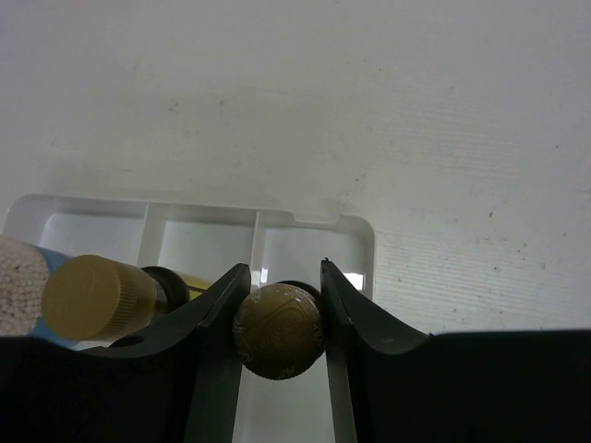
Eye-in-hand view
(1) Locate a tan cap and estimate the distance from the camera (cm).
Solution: (278, 330), 10.5 cm
